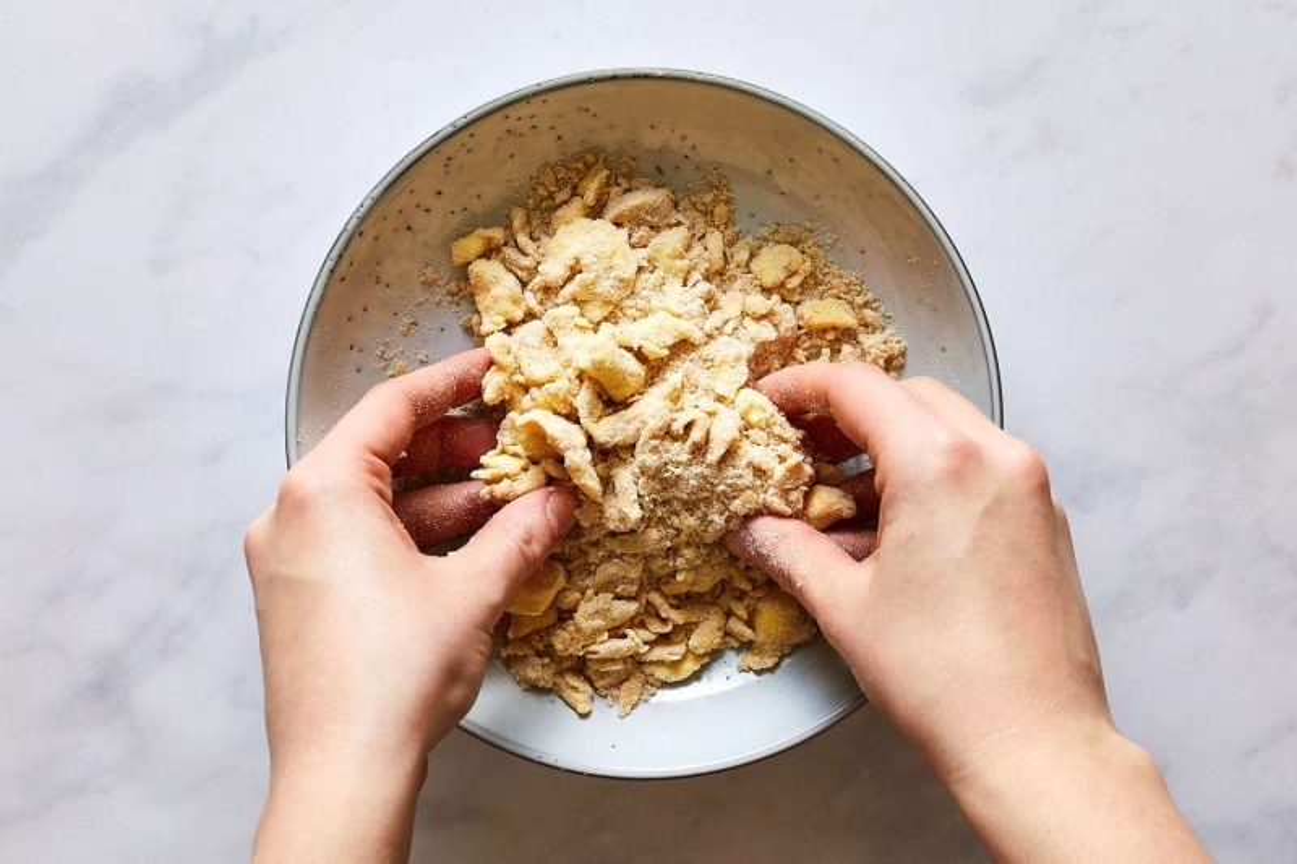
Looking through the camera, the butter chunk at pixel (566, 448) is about 489 millimeters away.
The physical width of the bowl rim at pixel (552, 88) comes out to 252 millimeters.
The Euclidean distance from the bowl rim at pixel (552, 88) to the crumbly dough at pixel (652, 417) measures 123 millimeters.
